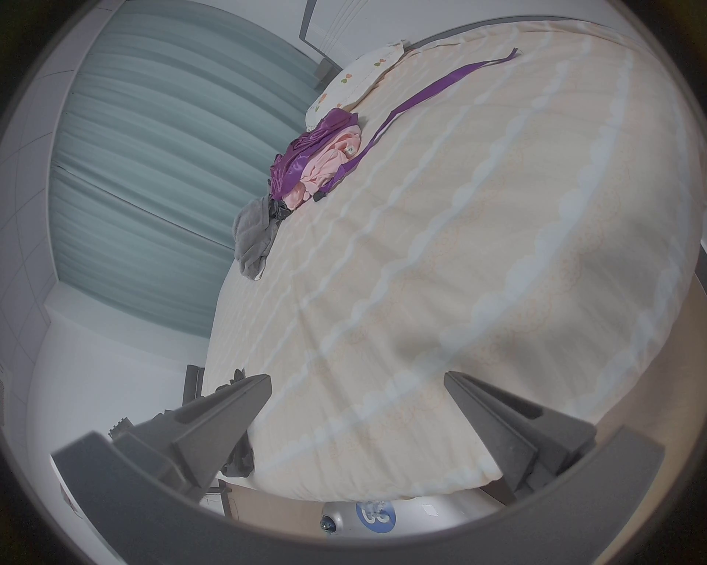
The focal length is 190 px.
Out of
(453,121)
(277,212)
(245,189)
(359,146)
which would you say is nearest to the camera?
(453,121)

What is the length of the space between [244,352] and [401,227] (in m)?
0.452

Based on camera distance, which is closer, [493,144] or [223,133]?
[493,144]

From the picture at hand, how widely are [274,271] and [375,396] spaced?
1.213ft

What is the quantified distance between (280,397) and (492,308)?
10.65 inches

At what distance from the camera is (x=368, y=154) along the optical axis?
0.280 meters

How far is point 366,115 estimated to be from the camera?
35.8cm

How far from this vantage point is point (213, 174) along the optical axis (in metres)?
1.182

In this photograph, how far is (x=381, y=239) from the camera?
0.188m

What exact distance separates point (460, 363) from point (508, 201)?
11.1 centimetres

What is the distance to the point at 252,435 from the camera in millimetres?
268

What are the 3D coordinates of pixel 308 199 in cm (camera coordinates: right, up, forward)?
(-10.8, 20.3, 43.5)

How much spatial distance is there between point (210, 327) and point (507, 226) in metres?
3.020

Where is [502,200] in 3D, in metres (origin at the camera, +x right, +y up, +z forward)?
(0.104, 0.057, 0.106)

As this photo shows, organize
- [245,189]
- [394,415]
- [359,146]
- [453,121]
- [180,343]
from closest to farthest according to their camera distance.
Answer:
[394,415] < [453,121] < [359,146] < [245,189] < [180,343]

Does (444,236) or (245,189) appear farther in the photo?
(245,189)

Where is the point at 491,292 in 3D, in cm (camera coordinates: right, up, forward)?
(8.2, -0.6, 9.8)

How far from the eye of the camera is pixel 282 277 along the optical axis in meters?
0.363

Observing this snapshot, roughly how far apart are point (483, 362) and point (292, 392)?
214 mm

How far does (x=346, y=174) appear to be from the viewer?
1.002 feet

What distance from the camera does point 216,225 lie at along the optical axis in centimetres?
145.5

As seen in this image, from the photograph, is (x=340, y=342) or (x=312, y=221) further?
(x=312, y=221)

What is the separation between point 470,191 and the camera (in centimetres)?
12.9
